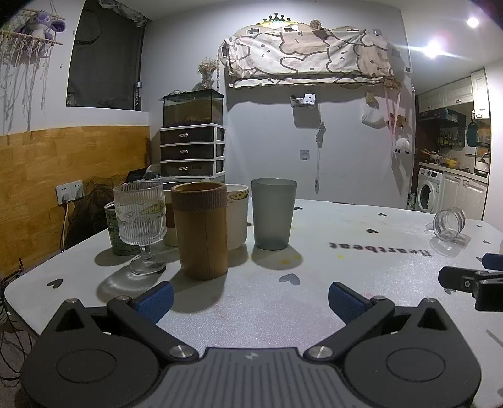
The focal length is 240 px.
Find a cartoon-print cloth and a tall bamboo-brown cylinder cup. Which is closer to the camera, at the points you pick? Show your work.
Cartoon-print cloth: at (341, 56), depth: about 95.5 cm
Tall bamboo-brown cylinder cup: at (200, 204), depth: about 26.5 cm
Comparison: 26.5 < 95.5
Closer: tall bamboo-brown cylinder cup
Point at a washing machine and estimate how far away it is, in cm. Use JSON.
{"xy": [430, 180], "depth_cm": 226.7}
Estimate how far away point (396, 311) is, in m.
0.083
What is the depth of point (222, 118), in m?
1.245
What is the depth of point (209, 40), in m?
1.096
